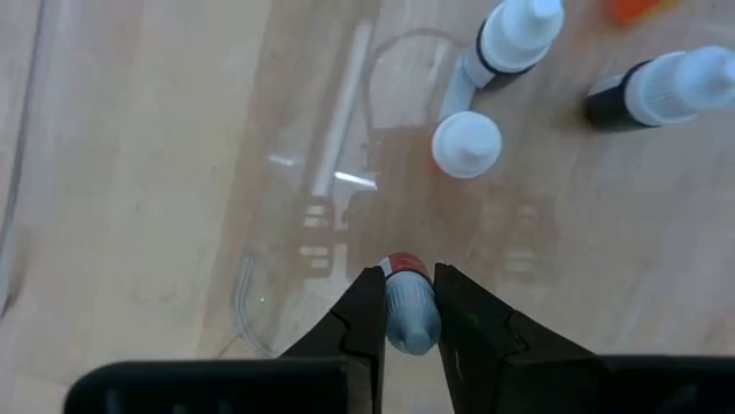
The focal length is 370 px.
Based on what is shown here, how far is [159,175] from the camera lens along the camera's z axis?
0.445ft

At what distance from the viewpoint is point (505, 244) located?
126mm

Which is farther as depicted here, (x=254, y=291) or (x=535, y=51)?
(x=254, y=291)

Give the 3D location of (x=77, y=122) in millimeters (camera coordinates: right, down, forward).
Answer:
(-108, -33, 136)

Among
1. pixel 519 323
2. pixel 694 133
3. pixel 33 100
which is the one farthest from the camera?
pixel 33 100

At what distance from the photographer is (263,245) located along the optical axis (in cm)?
13.5

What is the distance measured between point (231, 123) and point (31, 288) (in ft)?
0.359

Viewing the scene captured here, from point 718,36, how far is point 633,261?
0.238ft

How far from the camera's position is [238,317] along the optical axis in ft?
0.458

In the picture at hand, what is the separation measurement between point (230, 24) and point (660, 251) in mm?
163

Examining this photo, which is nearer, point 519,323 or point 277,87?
point 519,323

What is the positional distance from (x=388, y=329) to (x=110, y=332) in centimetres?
12.6

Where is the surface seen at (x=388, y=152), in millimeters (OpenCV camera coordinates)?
(6, -20, 125)

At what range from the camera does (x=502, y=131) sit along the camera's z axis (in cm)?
12.1

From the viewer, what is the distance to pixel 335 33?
122 millimetres

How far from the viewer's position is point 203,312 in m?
0.141

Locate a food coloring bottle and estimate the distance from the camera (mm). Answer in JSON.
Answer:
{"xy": [409, 313], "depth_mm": 86}

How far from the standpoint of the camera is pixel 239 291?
0.453 ft
